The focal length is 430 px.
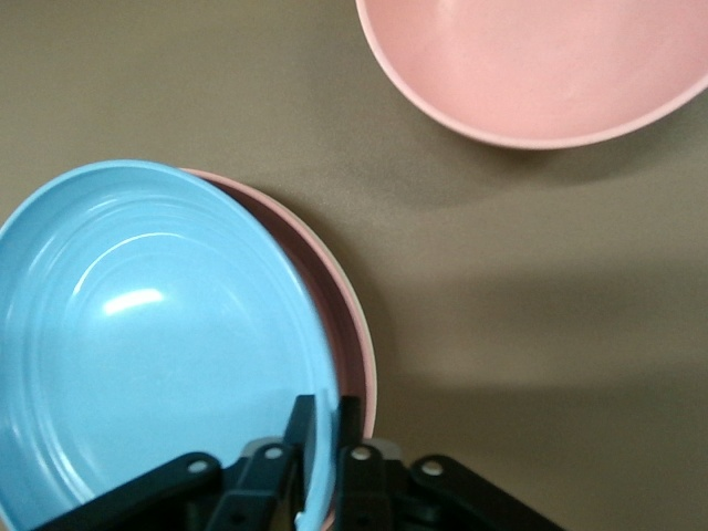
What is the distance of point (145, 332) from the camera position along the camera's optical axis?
0.172m

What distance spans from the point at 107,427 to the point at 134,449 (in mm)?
14

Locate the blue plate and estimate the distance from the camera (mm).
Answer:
(145, 343), 173 mm

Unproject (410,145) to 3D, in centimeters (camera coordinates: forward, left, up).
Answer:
(20.5, -2.6, 5.8)

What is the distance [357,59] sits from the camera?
8.18 inches

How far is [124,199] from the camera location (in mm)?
160

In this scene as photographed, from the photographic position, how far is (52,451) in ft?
0.582

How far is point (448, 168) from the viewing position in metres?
0.203

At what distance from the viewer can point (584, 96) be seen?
17.5cm

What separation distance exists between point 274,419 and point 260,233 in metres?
0.075

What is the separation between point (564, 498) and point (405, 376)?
92 millimetres

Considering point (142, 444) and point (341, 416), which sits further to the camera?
point (142, 444)

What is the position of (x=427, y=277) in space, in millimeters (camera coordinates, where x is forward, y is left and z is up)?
(208, -34, -5)

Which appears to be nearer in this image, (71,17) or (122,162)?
(122,162)

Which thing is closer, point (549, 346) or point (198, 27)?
point (549, 346)

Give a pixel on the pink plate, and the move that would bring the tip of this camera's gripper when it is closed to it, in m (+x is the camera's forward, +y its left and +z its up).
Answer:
(337, 321), offset (0.018, -0.003, 0.037)

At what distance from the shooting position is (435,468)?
0.108 metres

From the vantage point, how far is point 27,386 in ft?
0.574

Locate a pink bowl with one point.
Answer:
(553,66)

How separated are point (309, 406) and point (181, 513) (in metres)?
0.054
